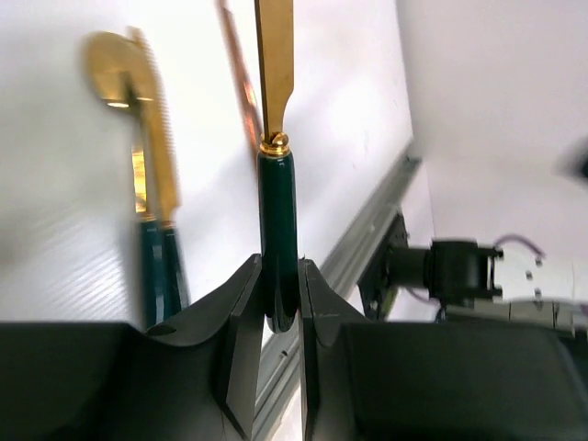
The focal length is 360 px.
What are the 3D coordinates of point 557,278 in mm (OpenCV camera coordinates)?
(296, 62, 402)

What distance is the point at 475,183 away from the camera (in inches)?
27.73

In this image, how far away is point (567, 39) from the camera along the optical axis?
1.732 feet

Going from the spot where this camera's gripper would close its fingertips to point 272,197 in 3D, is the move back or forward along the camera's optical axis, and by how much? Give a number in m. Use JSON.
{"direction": "back", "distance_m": 0.046}

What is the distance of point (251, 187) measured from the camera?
0.29 meters

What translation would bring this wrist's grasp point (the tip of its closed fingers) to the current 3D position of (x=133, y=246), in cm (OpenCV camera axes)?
(-8.5, -0.4, 5.5)

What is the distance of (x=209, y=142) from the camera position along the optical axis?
0.25m

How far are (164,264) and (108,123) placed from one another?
8.3 cm

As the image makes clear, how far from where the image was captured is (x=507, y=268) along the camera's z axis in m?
0.42

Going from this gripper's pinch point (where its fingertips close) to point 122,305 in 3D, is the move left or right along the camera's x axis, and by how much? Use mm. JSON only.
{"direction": "left", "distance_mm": 89}

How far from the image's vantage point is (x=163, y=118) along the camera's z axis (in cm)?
21.6

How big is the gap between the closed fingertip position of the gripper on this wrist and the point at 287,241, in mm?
38

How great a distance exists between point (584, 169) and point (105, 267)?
8.43 inches

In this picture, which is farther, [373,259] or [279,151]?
[373,259]

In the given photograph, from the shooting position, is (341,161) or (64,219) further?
(341,161)

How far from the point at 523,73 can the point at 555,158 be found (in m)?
0.16

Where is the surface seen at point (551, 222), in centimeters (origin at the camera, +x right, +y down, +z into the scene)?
(48.8, -0.2, 67.7)

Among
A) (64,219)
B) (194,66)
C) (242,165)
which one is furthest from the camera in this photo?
(242,165)

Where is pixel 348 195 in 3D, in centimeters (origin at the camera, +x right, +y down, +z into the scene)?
(6.7, -3.5, 44.6)

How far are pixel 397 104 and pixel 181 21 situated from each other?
452 mm

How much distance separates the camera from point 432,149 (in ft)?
2.32

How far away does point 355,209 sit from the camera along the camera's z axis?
18.25 inches

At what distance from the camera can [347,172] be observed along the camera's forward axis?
442mm

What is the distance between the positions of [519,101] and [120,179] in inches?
25.33

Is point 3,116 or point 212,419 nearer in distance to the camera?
point 212,419

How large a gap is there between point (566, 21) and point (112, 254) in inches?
26.22

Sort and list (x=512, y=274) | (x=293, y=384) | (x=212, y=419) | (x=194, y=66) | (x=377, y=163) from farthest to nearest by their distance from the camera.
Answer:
1. (x=377, y=163)
2. (x=512, y=274)
3. (x=293, y=384)
4. (x=194, y=66)
5. (x=212, y=419)
